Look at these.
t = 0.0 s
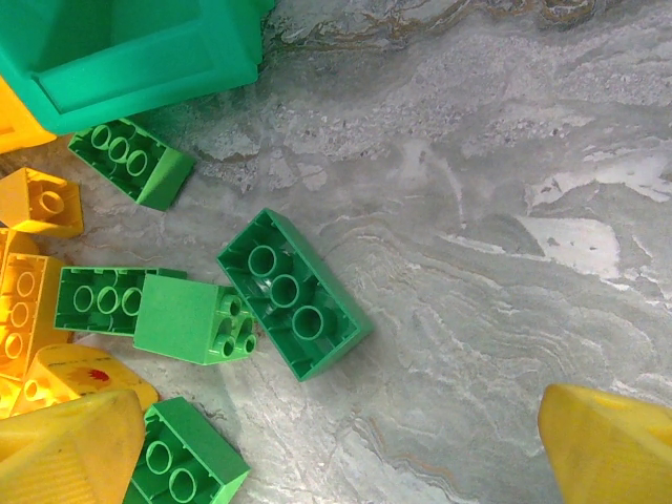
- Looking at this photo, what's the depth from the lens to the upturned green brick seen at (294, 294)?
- ~17.1 cm
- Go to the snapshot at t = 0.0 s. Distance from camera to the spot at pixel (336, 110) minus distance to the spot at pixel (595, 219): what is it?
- ~4.3 cm
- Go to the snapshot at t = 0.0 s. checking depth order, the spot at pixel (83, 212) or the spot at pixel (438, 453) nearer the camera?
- The spot at pixel (438, 453)
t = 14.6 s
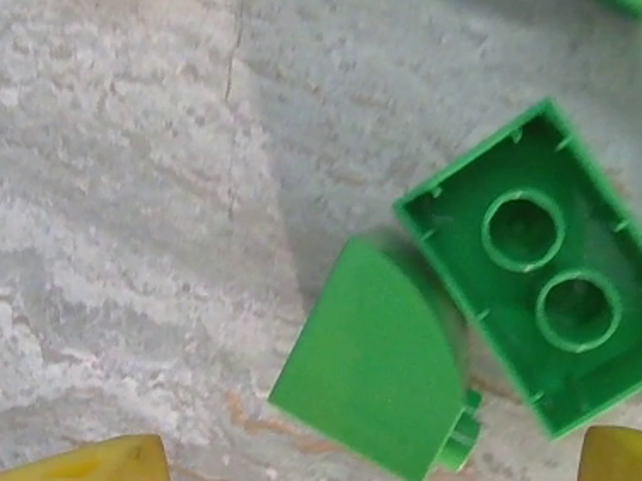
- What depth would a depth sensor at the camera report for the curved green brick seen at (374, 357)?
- ~10.7 cm
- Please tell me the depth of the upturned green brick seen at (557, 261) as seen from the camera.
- ~11.1 cm
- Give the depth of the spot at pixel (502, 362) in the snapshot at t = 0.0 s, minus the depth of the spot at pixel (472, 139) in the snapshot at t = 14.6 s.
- 2.1 cm
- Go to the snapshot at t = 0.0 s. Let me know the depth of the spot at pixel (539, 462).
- ~14.3 cm
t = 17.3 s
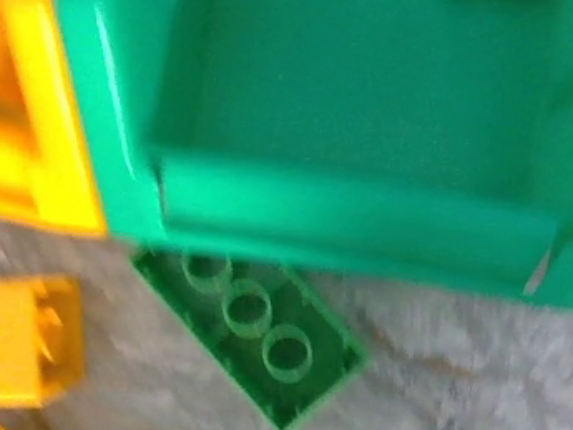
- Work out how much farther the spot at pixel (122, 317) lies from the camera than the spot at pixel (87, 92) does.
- ~6.4 cm
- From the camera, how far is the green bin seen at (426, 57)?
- ~18.9 cm
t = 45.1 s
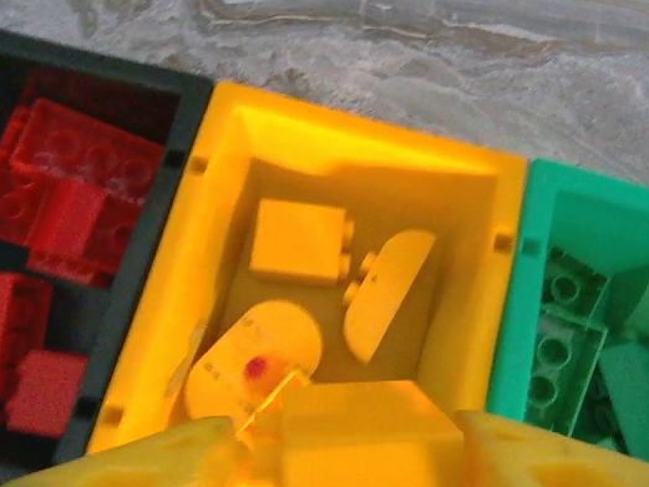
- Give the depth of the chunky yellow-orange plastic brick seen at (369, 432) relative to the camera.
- ~7.7 cm
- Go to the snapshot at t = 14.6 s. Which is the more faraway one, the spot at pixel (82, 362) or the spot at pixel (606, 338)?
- The spot at pixel (82, 362)
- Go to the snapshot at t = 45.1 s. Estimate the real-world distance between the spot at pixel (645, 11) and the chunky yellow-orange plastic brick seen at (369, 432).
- ~32.0 cm
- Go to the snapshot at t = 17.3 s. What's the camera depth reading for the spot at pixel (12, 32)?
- ~12.4 cm
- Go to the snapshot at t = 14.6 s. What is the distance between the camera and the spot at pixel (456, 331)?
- ~11.0 cm
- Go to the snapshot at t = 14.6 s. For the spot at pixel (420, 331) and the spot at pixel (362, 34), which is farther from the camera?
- The spot at pixel (362, 34)
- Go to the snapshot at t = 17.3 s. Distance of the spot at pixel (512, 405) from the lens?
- ~18.4 cm
